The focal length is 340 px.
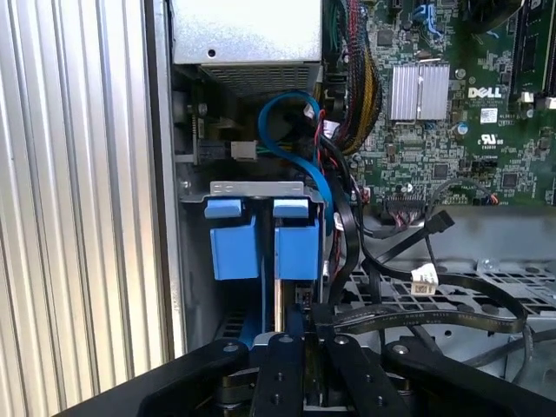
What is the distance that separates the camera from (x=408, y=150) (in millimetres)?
284

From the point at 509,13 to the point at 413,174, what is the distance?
0.123 metres

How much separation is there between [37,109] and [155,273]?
18.8cm

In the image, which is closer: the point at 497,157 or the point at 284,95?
the point at 284,95

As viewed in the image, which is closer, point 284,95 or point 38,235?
point 284,95

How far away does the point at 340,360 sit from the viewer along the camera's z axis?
0.319 feet

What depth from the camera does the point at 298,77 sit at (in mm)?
168

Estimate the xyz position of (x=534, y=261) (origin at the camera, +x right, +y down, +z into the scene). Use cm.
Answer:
(23.3, 4.4, 30.9)

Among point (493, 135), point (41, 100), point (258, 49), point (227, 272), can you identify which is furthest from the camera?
point (41, 100)

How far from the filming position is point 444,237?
1.015 ft

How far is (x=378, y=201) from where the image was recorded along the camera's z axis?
11.57 inches

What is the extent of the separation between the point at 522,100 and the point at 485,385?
252mm

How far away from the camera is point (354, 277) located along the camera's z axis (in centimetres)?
29.3

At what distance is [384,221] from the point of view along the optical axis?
0.298 metres

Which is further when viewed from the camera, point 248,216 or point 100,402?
point 248,216

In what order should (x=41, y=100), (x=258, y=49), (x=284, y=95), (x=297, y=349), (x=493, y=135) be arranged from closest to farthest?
1. (x=297, y=349)
2. (x=258, y=49)
3. (x=284, y=95)
4. (x=493, y=135)
5. (x=41, y=100)

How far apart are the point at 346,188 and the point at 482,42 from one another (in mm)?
170

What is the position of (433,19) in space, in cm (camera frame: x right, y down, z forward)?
(11.7, -14.6, 25.8)

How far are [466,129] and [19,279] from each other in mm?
442

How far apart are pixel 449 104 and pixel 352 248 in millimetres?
164

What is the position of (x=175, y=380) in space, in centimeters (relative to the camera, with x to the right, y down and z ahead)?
(-2.7, 4.4, 8.9)

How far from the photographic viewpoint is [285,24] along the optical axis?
139 mm

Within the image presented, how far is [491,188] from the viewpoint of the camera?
0.288 meters
